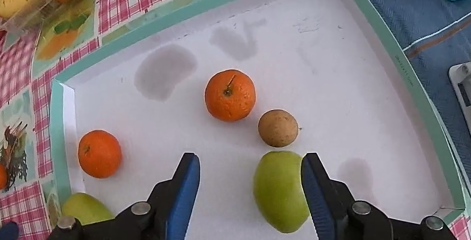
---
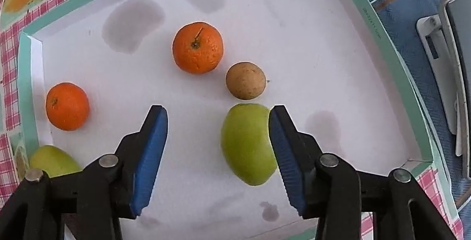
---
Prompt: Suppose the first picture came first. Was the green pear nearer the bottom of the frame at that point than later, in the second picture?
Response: yes

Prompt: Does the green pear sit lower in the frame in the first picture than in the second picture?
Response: yes

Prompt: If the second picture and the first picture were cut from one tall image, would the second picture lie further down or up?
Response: down

